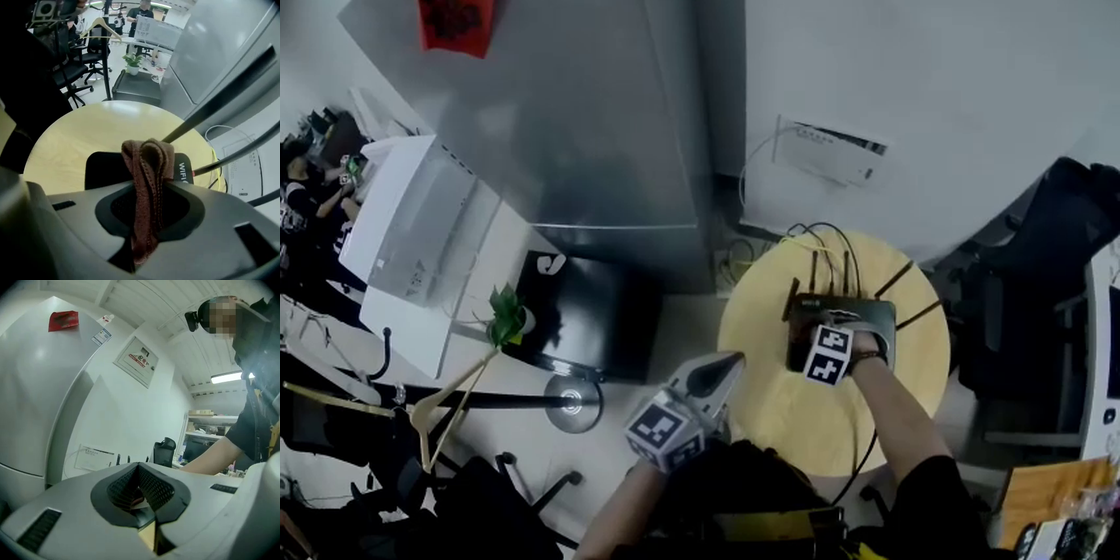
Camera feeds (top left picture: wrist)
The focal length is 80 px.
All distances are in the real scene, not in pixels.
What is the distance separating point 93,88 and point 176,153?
5.239 ft

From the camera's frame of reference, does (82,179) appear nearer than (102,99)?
Yes

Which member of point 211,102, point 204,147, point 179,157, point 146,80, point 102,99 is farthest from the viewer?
point 102,99

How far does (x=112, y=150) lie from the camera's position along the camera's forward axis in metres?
0.17

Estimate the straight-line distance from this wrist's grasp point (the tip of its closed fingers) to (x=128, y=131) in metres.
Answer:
0.12

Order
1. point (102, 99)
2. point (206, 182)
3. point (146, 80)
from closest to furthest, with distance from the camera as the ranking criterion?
point (206, 182)
point (146, 80)
point (102, 99)

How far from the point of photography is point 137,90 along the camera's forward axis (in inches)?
22.70

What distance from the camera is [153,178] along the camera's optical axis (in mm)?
87

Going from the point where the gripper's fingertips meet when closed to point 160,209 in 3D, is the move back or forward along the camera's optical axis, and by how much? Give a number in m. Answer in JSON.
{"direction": "back", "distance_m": 0.030}

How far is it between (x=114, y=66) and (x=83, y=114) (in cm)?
218.0

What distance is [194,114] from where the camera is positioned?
0.07 m

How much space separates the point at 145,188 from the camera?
3.35 inches

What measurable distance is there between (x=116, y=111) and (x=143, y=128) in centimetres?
8.2

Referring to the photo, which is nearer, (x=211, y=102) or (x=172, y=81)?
(x=211, y=102)

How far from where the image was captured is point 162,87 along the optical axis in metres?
0.64

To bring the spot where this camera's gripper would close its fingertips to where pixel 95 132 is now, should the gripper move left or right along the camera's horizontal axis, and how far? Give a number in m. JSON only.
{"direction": "left", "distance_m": 0.108}

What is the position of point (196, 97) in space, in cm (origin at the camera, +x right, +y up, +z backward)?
(26.2, 20.0, -30.6)

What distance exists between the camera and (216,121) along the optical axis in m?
0.49

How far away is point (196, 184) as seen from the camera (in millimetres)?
162

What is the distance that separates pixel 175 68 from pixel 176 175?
0.65m

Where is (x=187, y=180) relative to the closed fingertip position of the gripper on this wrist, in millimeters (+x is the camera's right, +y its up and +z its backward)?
(72, -20, -12)

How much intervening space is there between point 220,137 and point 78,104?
1635 mm

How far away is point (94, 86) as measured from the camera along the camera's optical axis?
118.4 cm

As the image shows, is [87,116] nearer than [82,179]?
No

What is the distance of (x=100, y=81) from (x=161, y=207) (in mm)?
1791

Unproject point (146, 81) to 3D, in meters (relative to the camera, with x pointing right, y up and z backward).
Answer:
(0.049, 0.523, -0.643)

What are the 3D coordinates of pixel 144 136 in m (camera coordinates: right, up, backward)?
(0.011, 0.008, -0.192)
